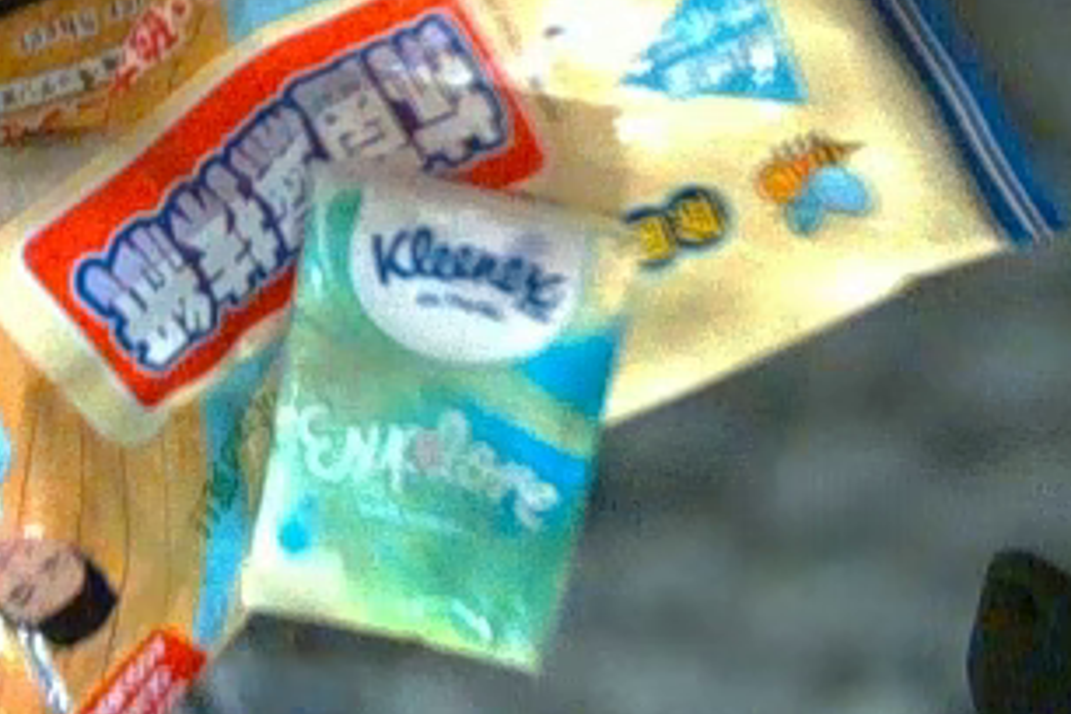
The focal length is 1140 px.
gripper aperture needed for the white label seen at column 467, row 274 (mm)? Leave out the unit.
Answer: 24
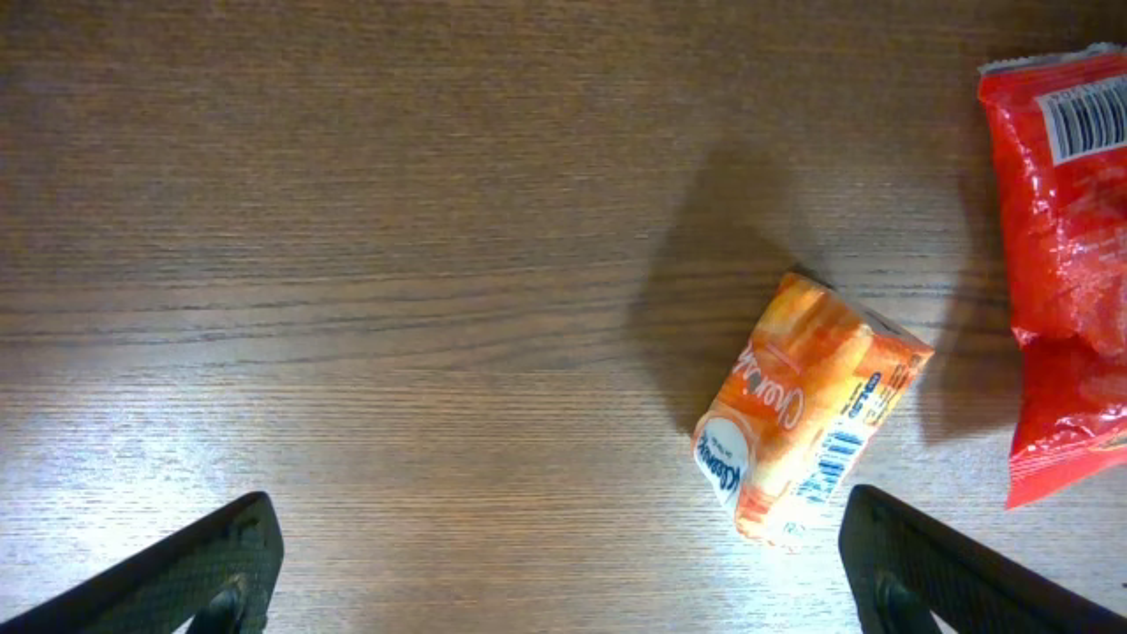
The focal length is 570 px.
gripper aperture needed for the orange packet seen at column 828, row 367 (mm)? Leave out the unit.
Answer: 48
